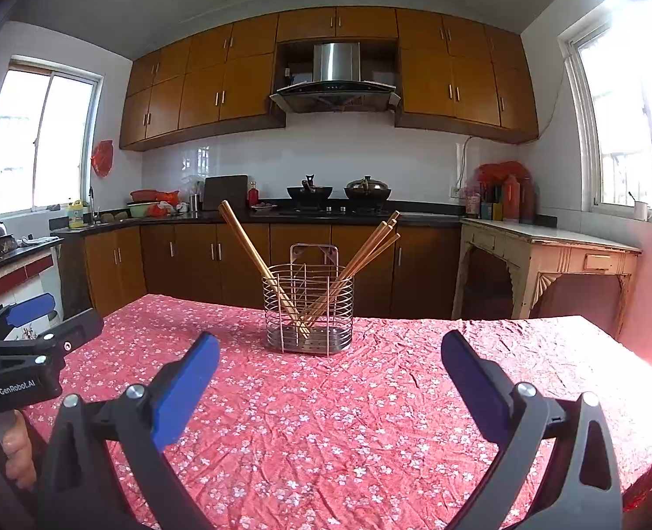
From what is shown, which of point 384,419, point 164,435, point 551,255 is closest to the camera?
point 164,435

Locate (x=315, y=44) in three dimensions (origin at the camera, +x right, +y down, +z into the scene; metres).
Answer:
(-0.088, -1.655, 1.530)

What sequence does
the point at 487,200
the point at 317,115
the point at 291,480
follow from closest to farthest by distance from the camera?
the point at 291,480 < the point at 487,200 < the point at 317,115

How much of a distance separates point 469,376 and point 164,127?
2.490m

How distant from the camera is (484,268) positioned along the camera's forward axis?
1433 mm

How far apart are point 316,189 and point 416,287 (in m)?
0.885

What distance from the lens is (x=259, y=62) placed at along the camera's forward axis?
1540 millimetres

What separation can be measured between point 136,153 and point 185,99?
0.956m

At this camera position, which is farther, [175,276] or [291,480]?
[175,276]

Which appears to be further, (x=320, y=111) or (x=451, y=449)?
(x=320, y=111)

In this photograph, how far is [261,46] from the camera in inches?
59.12

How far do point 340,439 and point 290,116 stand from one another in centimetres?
225.3

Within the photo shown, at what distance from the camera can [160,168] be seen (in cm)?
222.7

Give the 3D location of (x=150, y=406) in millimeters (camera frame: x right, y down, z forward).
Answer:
(-54, 44, 61)

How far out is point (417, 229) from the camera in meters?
1.506

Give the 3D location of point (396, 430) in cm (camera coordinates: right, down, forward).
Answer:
(8.1, 19.2, 26.3)

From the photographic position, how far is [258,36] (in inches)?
58.22

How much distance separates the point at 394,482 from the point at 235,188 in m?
2.250

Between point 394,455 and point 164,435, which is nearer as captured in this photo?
point 164,435

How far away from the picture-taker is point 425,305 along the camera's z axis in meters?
1.617

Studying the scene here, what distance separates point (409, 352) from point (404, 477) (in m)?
0.255

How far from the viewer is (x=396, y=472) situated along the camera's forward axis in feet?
0.665

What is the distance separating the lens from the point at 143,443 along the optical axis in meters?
0.046
